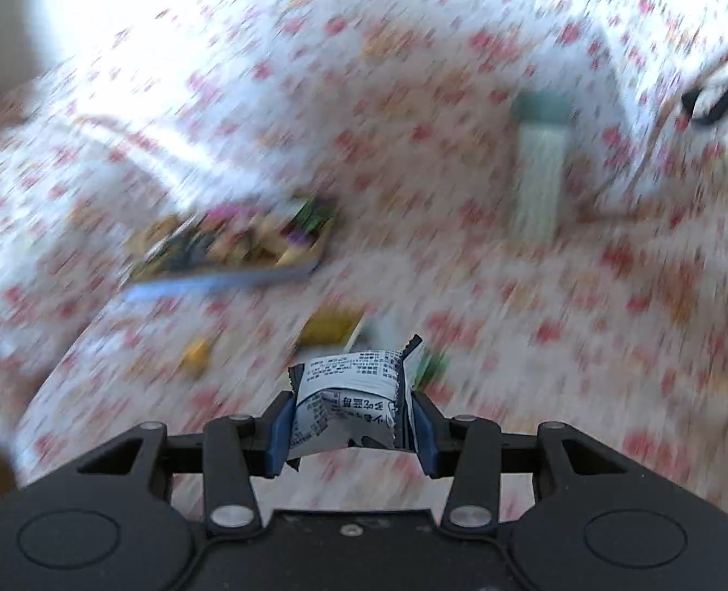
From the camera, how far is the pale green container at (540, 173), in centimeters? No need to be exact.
44 cm

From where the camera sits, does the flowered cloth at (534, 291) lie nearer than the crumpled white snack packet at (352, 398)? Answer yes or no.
No

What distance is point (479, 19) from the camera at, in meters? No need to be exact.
0.36 m

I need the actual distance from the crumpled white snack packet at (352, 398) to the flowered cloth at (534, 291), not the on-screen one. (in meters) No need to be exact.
0.33 m

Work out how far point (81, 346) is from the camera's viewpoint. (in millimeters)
453 mm

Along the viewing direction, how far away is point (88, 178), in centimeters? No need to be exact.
51 cm

